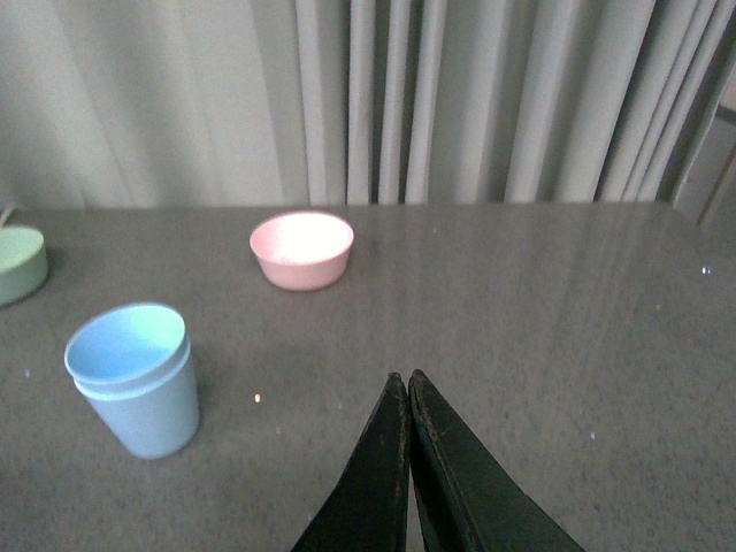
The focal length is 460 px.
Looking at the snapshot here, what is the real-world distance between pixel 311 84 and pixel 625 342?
0.484 meters

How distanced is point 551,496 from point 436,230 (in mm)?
397

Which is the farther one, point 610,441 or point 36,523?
point 610,441

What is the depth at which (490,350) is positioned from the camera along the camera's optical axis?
44.3 centimetres

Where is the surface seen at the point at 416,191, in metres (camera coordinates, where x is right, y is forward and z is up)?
(0.074, 0.702, 0.138)

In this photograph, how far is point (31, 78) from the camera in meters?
0.600

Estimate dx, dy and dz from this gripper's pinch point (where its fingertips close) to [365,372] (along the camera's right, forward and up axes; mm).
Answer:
(-11, 317, -60)

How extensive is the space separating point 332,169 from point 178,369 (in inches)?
17.13

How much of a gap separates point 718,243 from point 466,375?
1.513 ft

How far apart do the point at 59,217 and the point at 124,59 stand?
0.841 ft

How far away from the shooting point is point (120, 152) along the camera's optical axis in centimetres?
65.4

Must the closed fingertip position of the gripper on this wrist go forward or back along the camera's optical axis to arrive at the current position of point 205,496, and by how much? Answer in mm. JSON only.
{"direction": "forward", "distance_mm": 218}

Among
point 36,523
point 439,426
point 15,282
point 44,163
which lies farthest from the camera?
point 44,163

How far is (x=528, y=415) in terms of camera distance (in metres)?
0.378

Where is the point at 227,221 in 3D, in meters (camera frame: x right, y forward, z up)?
(-0.205, 0.665, 0.087)

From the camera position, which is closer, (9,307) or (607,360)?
(607,360)

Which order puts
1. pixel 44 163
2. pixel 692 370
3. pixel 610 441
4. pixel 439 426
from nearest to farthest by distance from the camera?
pixel 439 426
pixel 610 441
pixel 692 370
pixel 44 163

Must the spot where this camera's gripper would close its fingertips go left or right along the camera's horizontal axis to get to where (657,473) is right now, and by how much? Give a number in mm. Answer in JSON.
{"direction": "right", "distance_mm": 205}

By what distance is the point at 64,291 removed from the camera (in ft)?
1.717

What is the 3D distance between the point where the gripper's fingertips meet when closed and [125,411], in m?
0.273

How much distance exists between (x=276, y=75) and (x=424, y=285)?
34.2 cm

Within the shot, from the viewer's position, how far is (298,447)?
35.2cm

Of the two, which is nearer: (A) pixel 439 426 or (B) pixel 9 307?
(A) pixel 439 426

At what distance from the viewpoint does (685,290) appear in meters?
0.528

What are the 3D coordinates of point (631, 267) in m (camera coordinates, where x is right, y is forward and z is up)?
(0.329, 0.568, 0.018)

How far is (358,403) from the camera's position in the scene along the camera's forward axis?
388mm

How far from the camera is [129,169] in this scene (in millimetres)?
673
